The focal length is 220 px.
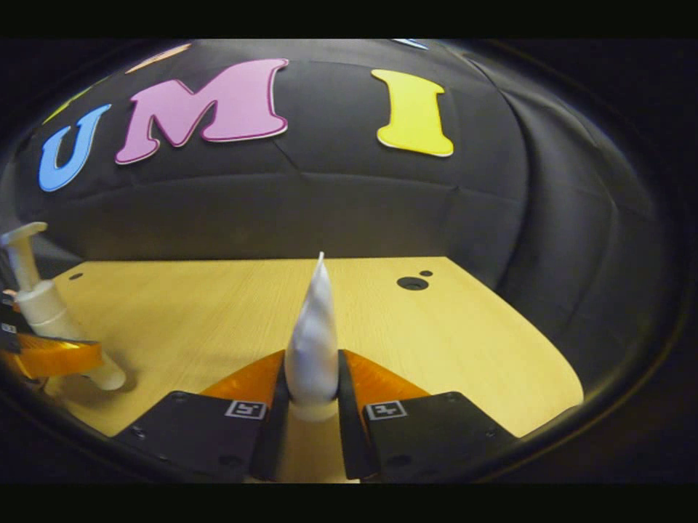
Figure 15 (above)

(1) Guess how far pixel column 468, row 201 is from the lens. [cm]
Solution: It's roughly 47.3 centimetres from the lens.
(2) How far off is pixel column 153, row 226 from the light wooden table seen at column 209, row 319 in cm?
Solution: Approximately 35.4 centimetres.
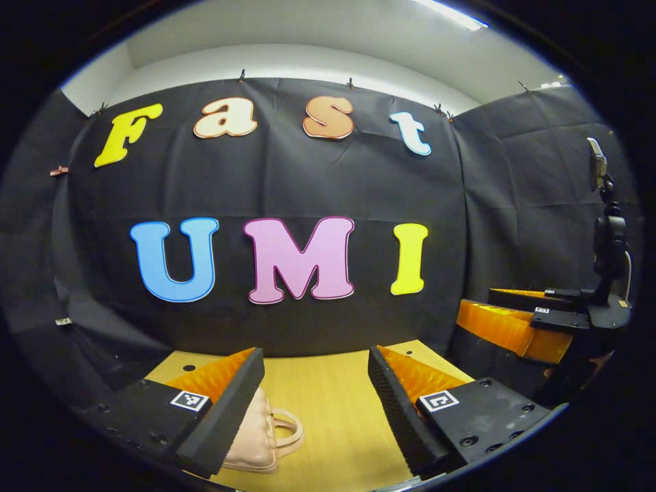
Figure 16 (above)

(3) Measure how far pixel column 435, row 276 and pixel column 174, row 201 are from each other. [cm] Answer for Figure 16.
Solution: roughly 112.3 centimetres
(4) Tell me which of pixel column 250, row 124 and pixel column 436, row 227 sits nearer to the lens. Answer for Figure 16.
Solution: Should be pixel column 250, row 124.
